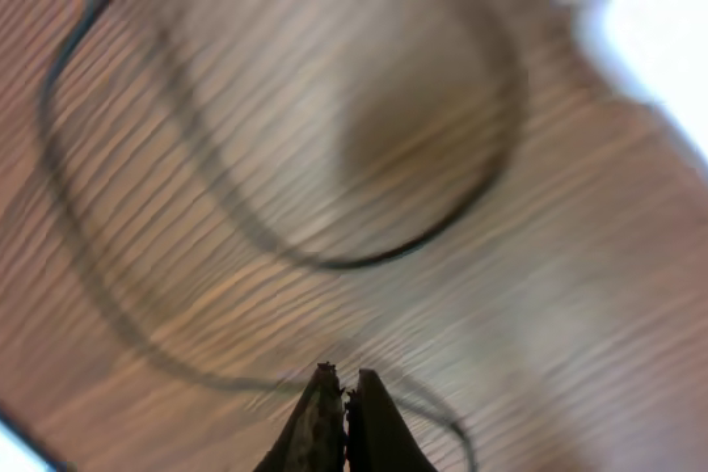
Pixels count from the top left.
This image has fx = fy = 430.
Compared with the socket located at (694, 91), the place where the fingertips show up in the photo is lower.
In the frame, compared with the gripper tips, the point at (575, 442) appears lower.
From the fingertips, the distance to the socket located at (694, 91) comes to 19.3 centimetres.
